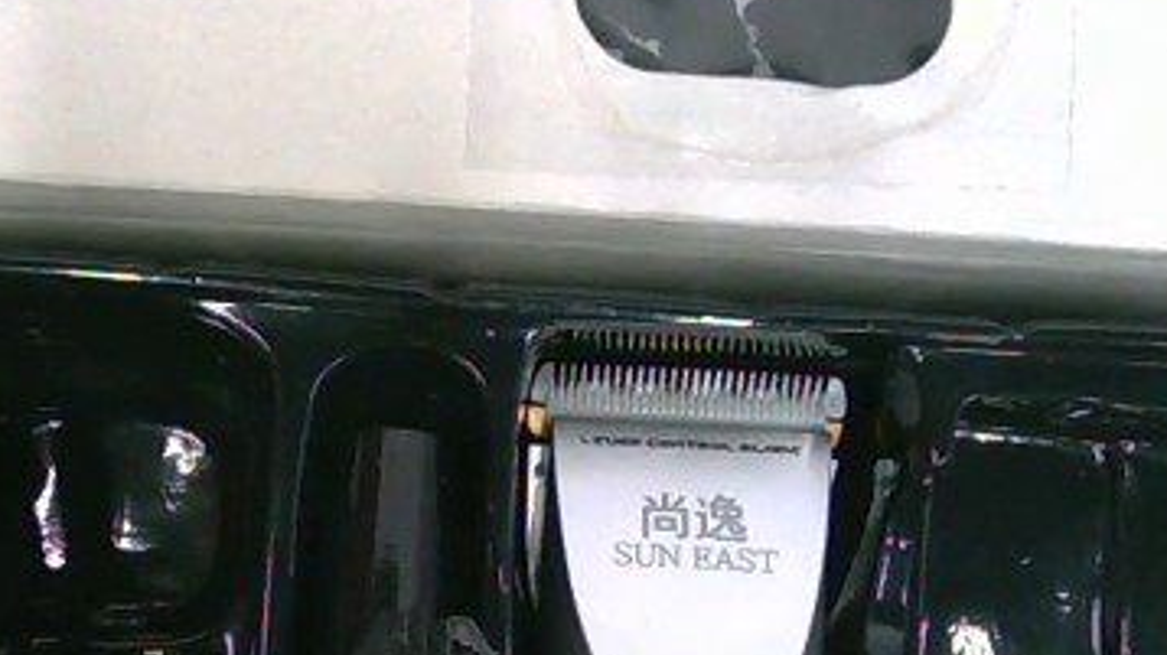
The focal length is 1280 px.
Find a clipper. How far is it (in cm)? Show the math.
Position in the image: (673, 474)
Opposite edges: (528, 582), (818, 595)
Size in pixels = √((818 − 528)² + (595 − 582)²) = 290 px
Physical size ≈ 3.8 cm
Distance from the camera = focal length × physical size / size in pixels = 1280 × 3.8 / 290 = 16.8 cm
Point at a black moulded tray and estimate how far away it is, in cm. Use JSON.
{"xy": [1158, 620], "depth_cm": 17.2}
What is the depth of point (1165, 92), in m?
0.150
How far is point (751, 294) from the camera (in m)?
0.167
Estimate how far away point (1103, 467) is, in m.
0.172
